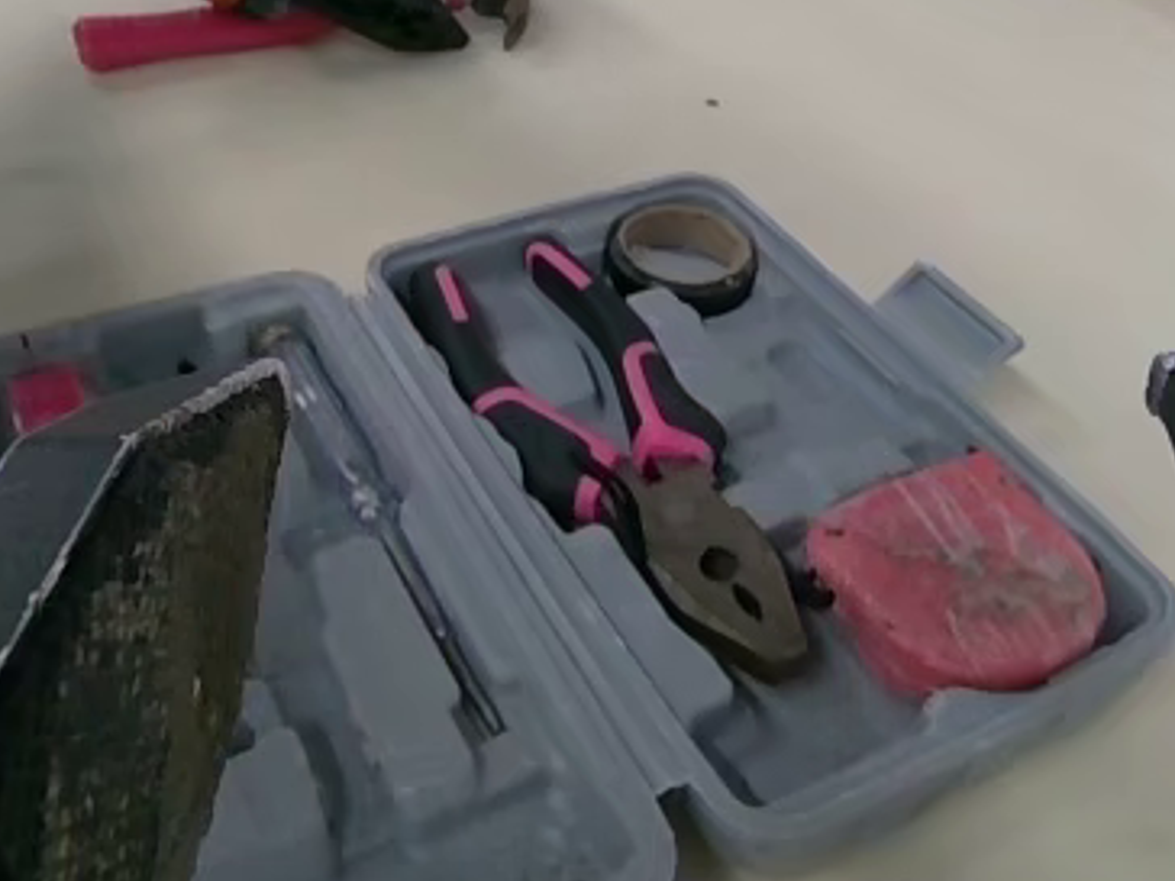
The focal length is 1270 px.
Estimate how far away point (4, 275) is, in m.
0.367
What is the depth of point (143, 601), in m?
0.072
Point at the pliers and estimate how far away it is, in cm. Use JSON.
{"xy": [705, 556], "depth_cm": 27.1}
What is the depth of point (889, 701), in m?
0.249
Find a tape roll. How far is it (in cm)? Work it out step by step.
Position in the image: (682, 250)
Opposite edges: (612, 232), (753, 277)
Size in pixels = √((753 − 612)² + (277 − 232)²) = 148 px
Physical size ≈ 4.3 cm
Depth = focal length × physical size ÷ size in pixels = 1270 × 4.3 ÷ 148 = 36.9 cm
